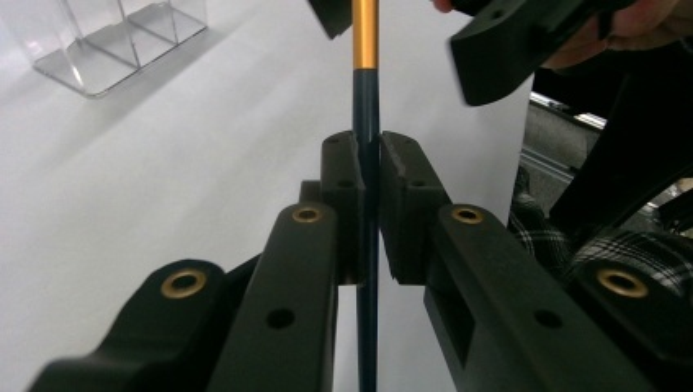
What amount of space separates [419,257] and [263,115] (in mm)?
216

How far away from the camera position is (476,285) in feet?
0.197

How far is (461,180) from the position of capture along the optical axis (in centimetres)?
27.6

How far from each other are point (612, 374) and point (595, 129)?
5.247ft

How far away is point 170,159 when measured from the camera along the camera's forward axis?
0.234m

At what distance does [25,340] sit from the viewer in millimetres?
163

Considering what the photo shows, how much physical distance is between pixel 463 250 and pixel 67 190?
9.20 inches

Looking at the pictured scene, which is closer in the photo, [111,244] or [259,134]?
[111,244]

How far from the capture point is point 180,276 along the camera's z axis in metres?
0.064

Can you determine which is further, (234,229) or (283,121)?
(283,121)

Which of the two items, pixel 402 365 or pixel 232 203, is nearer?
pixel 402 365

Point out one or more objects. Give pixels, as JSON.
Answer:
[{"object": "handle", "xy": [365, 106]}]

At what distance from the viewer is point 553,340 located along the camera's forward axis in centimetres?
4.8

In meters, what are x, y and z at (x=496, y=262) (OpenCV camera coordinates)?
(0.027, 0.012, 0.064)

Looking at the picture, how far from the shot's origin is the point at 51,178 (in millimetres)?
210

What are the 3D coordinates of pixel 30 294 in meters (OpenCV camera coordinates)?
(-0.156, 0.049, 0.174)

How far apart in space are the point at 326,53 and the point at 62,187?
235 mm

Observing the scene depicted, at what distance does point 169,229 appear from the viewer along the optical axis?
20.6cm
